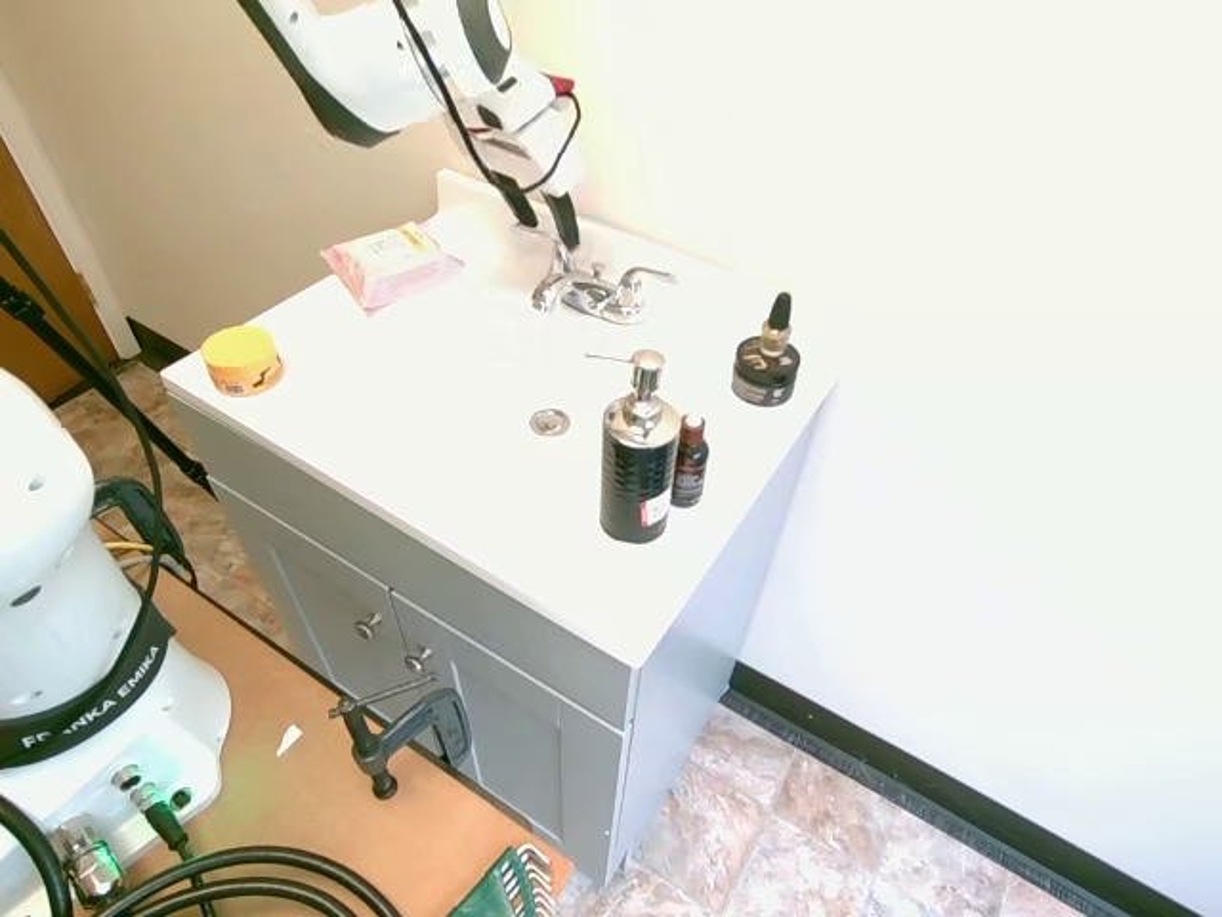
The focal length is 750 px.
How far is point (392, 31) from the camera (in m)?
0.603
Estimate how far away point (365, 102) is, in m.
0.629
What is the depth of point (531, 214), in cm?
91.9
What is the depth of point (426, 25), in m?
0.598
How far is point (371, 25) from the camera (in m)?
0.606
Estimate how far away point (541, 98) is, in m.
0.713
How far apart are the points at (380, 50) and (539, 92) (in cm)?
15.8
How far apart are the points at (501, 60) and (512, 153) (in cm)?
14.5
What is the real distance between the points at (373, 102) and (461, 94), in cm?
7.3
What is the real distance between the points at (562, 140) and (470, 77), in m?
0.131
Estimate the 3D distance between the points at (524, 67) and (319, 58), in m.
0.205
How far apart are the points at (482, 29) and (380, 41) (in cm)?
8.2
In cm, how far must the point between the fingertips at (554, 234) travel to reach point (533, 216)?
4.2
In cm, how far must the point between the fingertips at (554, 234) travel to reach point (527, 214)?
4.4
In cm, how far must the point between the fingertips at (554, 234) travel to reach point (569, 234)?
5.5
